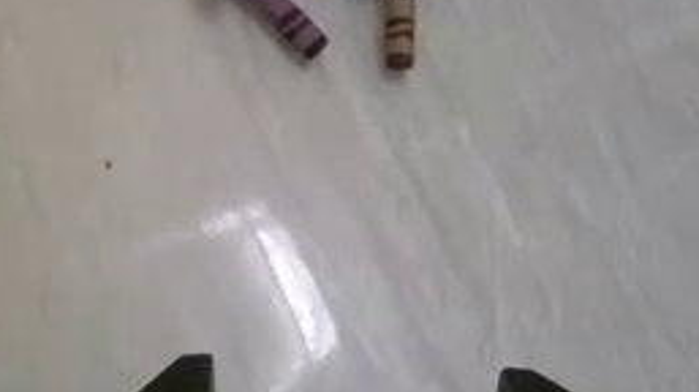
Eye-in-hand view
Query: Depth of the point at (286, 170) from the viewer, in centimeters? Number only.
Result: 24.8
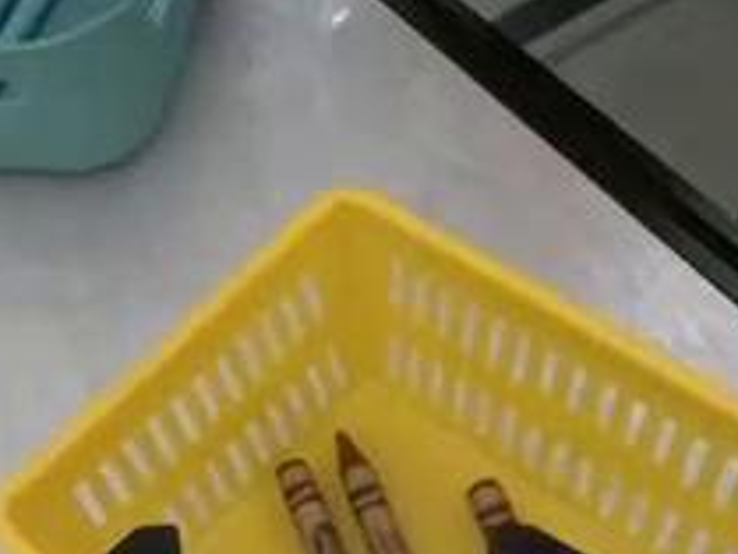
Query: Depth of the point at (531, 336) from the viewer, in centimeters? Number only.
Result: 25.1
